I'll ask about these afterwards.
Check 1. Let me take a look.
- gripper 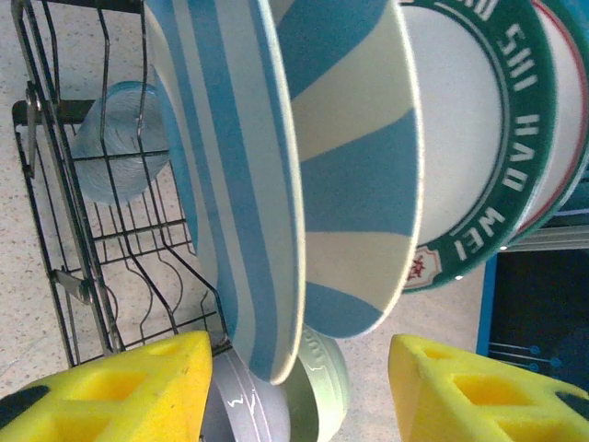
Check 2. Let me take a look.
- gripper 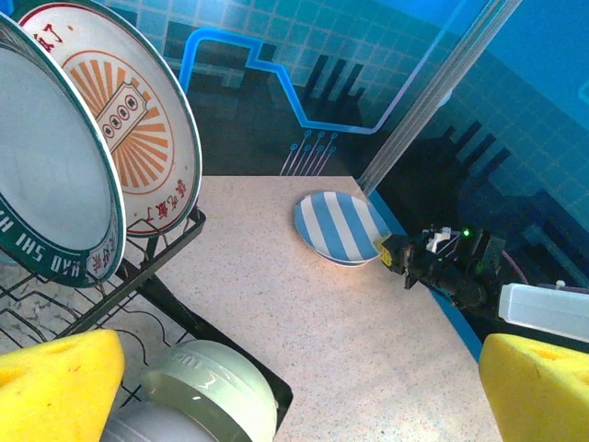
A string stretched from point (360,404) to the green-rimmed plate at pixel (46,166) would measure 52.4 cm.
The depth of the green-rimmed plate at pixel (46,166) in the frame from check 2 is 25.7 cm.
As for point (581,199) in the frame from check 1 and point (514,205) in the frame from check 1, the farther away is point (581,199) in the frame from check 1.
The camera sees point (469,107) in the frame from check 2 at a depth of 75.9 cm.
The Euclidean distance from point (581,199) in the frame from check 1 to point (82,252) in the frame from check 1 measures 84.2 cm.
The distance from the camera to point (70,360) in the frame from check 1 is 35.1 cm.
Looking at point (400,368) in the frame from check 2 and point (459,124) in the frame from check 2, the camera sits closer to point (400,368) in the frame from check 2.
